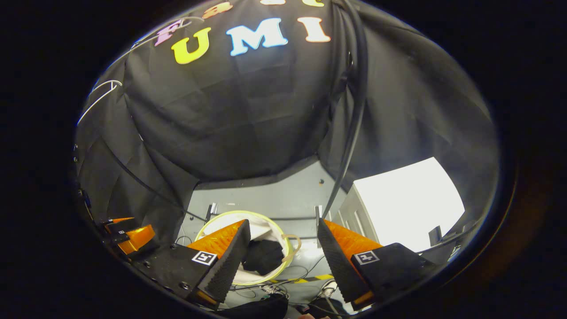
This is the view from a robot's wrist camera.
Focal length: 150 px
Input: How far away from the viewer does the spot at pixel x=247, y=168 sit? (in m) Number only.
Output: 1.099
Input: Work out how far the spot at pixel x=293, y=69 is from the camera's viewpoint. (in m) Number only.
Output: 0.673
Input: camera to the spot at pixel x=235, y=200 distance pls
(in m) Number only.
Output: 1.030
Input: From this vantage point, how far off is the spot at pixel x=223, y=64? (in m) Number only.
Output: 0.581
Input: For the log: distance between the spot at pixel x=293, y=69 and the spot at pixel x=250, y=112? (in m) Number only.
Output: 0.407
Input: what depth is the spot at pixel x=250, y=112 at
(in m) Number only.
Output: 0.810
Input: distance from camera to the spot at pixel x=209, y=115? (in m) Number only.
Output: 0.747
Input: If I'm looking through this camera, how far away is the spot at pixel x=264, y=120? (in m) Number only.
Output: 0.864
